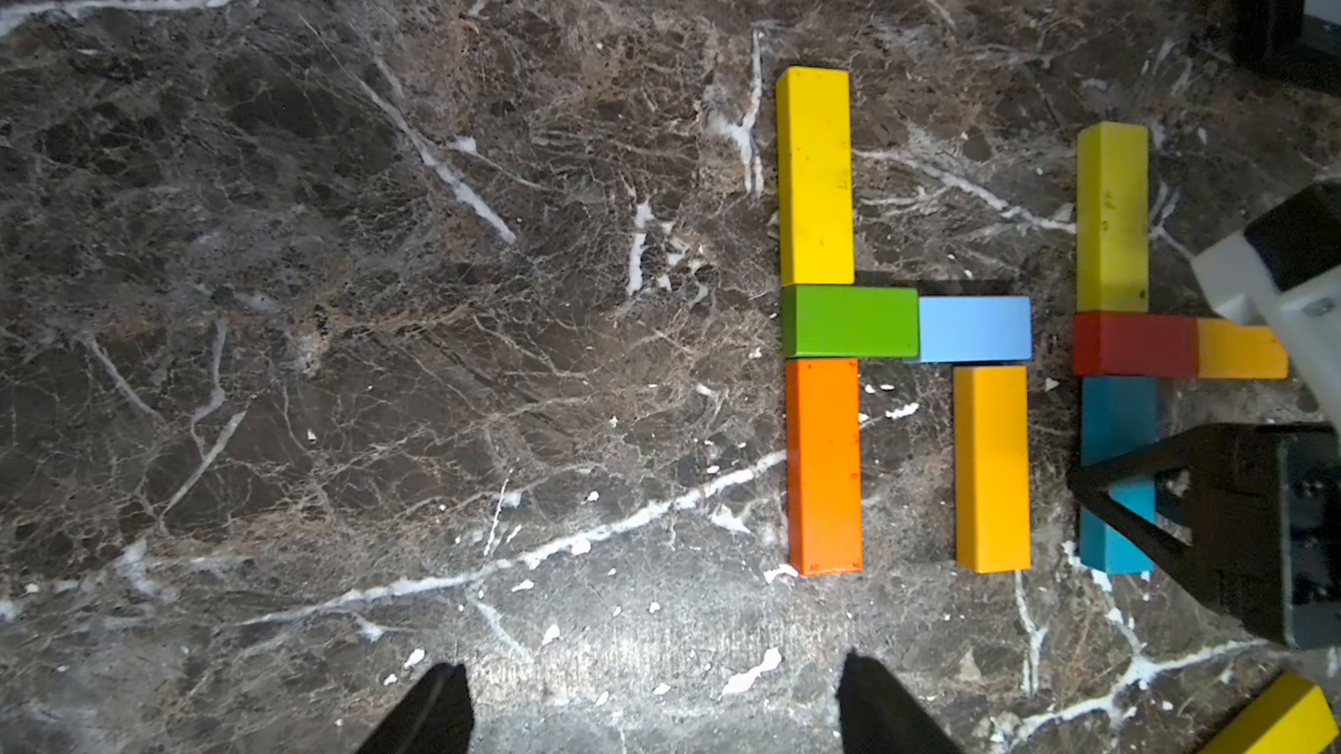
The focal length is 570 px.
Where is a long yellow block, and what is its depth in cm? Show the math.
Pixel: (988, 390)
Endpoints: (955, 470), (1028, 468)
Span in the image = √((1028 - 955)² + (470 - 468)²) = 73 px
Physical span ≈ 3.4 cm
Distance = focal length × physical span / span in the image = 570 × 3.4 / 73 = 26.5 cm
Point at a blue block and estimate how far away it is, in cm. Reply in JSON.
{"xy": [971, 330], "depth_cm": 26.5}
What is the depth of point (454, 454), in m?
0.23
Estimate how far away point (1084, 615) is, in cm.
29.2
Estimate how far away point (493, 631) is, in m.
0.23
